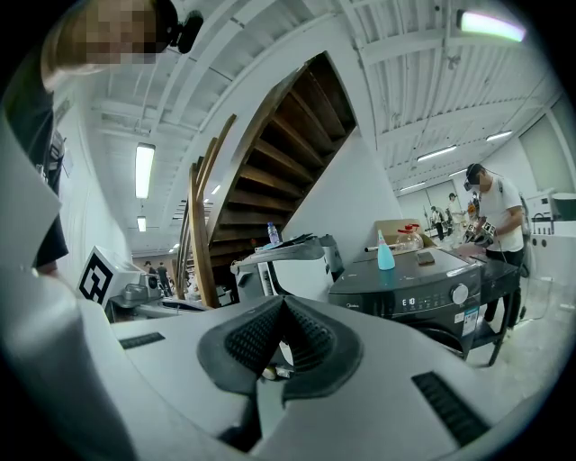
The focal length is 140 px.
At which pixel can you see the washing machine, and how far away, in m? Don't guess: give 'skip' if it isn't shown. (x=405, y=304), 0.34 m
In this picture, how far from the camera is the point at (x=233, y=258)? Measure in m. 2.02 m.
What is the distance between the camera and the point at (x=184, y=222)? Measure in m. 1.83 m.
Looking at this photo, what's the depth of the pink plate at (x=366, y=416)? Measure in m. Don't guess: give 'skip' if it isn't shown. skip
